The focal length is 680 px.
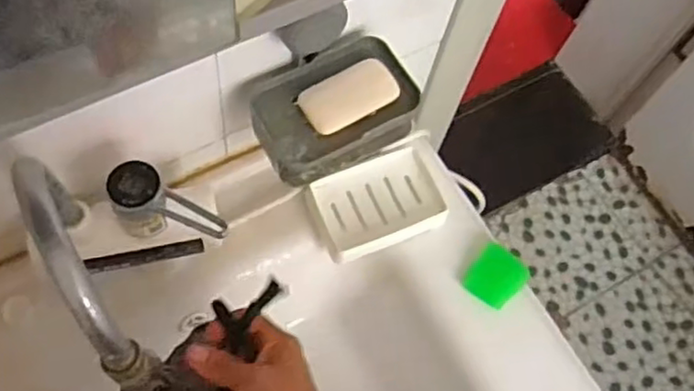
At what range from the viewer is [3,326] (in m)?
0.599

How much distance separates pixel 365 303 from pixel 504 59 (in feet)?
4.301

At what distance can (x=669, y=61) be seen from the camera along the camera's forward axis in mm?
1505

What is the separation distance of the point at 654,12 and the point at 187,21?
1.514 m

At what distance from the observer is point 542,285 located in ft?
5.007

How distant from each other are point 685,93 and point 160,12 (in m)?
1.470

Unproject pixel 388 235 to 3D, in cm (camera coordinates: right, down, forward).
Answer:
(4.2, 4.0, 67.9)

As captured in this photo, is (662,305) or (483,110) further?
(483,110)

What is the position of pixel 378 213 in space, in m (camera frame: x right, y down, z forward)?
(0.032, 0.018, 0.682)

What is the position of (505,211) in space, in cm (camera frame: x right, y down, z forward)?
(38.0, 3.9, 162.7)

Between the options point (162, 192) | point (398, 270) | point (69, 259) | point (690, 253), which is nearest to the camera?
point (69, 259)

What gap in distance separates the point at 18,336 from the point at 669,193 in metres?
1.456

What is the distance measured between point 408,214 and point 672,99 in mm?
1087

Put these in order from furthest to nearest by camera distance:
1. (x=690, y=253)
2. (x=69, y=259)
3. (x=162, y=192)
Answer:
(x=690, y=253) > (x=162, y=192) > (x=69, y=259)

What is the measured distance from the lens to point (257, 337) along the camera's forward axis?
525 mm

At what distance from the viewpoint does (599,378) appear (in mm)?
1442

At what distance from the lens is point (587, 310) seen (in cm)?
149.3

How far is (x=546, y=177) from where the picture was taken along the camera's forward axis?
1730 mm

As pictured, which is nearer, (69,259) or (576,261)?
(69,259)

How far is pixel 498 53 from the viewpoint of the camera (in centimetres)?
185.7

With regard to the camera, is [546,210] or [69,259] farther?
[546,210]

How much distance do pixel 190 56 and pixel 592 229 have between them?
4.830 ft

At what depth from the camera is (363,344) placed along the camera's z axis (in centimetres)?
71.6
